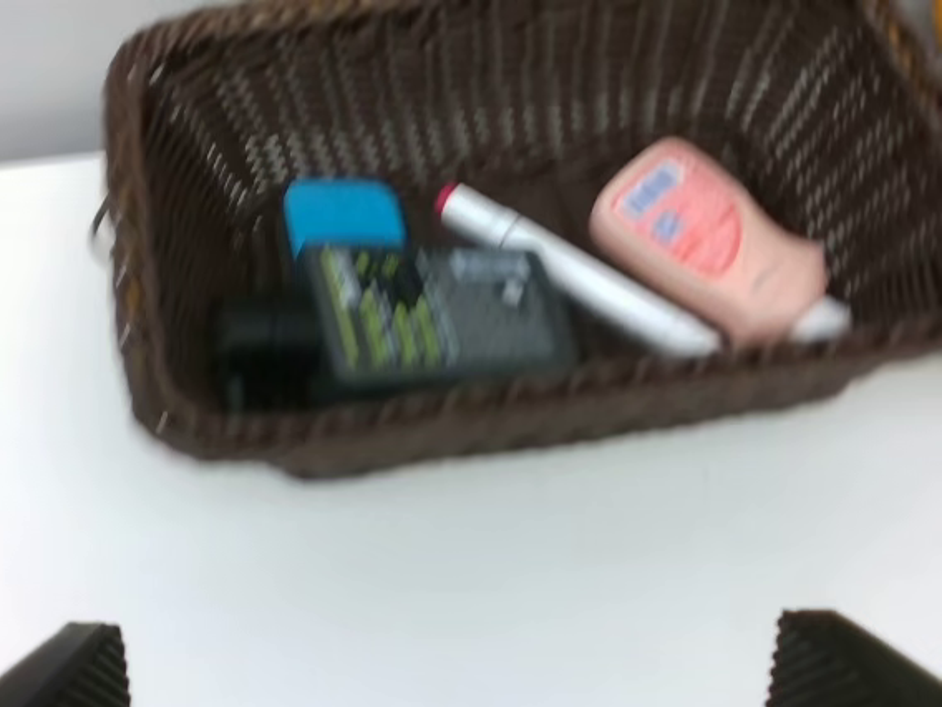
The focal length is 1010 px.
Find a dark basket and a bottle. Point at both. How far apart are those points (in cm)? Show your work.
Dark basket: at (519, 98), depth ≈ 44.6 cm
Bottle: at (674, 219), depth ≈ 41.9 cm
Gap in the image plane ≈ 8.4 cm
Depth gap = 44.6 - 41.9 = 2.7 cm
Straight-line distance = sqrt(gap in the image plane^2 + depth gap^2) = sqrt(8.4^2 + 2.7^2) = 8.8 cm
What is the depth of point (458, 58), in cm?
42.6
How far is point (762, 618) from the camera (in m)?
0.391
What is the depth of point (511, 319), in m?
0.388
